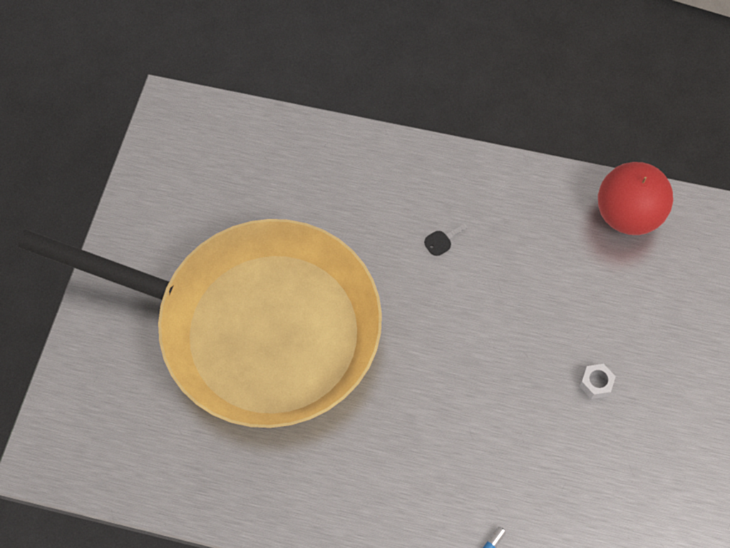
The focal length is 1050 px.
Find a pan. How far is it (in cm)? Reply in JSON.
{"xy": [256, 318], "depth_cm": 116.6}
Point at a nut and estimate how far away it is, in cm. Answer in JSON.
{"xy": [601, 372], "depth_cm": 113.2}
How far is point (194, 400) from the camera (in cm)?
108.6
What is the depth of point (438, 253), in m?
1.198
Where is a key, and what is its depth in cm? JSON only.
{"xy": [441, 240], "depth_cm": 120.5}
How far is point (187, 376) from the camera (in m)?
1.116
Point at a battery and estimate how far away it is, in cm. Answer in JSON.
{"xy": [495, 538], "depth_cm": 106.1}
